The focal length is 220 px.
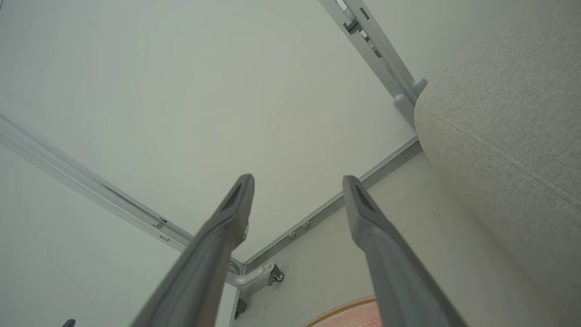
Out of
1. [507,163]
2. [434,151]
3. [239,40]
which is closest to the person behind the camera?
[507,163]

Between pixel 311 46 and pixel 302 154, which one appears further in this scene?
pixel 302 154

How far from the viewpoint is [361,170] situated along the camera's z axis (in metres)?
0.78

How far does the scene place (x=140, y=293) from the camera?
644mm

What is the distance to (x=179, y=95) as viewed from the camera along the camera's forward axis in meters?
0.67

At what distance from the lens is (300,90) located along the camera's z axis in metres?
0.66

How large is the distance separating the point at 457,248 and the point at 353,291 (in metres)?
0.28

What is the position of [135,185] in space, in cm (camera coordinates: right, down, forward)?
(-57.8, 8.6, 81.3)

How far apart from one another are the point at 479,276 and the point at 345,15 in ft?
2.19

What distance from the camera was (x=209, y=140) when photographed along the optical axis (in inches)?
28.88

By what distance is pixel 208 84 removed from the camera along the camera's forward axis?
65.1 cm

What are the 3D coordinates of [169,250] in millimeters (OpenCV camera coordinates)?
(-436, 315, 788)

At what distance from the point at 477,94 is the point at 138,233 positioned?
3.122 ft

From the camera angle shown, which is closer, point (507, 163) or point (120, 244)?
point (507, 163)

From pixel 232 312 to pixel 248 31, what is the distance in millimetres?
940

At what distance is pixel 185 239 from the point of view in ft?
2.96

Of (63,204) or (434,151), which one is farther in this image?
(63,204)

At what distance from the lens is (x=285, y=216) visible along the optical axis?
0.88 meters

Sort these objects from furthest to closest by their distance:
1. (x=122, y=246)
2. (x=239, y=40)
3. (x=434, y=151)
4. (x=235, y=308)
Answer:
(x=235, y=308) → (x=122, y=246) → (x=239, y=40) → (x=434, y=151)

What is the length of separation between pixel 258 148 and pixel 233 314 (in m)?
0.62

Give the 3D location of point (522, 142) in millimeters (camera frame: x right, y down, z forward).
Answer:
(229, -20, 210)

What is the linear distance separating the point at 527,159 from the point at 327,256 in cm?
65.9

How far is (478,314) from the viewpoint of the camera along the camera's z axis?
15.16 inches
